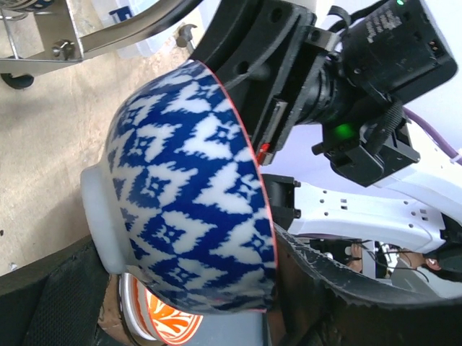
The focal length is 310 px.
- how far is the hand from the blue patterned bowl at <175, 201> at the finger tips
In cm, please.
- 6.0 cm.
